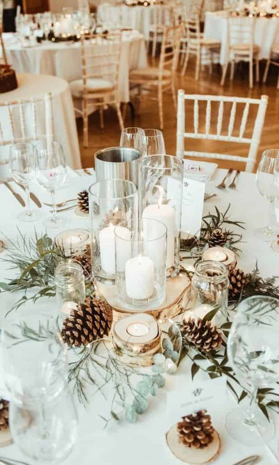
In this image, the depth of point x=43, y=163 is roughly 1.80 m.
Depth comparison of the white pillar candle at x=168, y=222 and the wine glass at x=50, y=174: the farther is the wine glass.
The distance of the pine cone at x=87, y=322 from the wine glass at x=50, y=174 is about 0.58 m.
The depth of the pine cone at x=87, y=322 is 1.32 m.
From the camera's viewpoint, the closer of point x=152, y=238 and point x=15, y=212 is point x=152, y=238.
The camera sees the birch wood log slice at x=158, y=313 at a depth of 1.37 m.
Measured in 3D, the distance from point x=146, y=295 to the white pillar candle at x=168, y=222 is 0.18 m.
The photo places point x=146, y=295 at a depth of 1.38 m.
